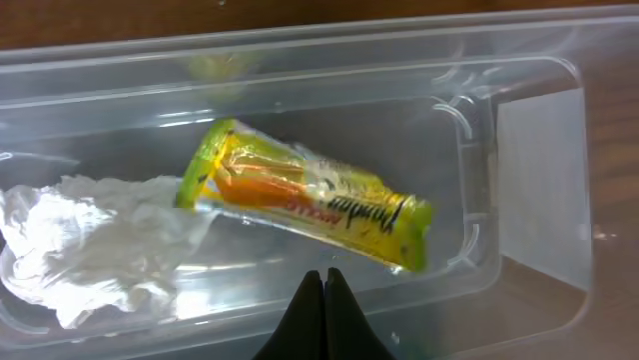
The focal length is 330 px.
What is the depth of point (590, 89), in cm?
21.3
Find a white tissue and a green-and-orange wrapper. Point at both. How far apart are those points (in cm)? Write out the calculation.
White tissue: pixel (100, 245), depth ≈ 13.9 cm
Green-and-orange wrapper: pixel (311, 195), depth ≈ 15.8 cm
Gap in the image plane ≈ 9.3 cm
Depth gap = 15.8 - 13.9 = 1.9 cm
Straight-line distance = √(gap in the image plane² + depth gap²) = √(9.3² + 1.9²) = 9.5 cm
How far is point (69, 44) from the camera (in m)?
0.171
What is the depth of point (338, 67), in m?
0.187
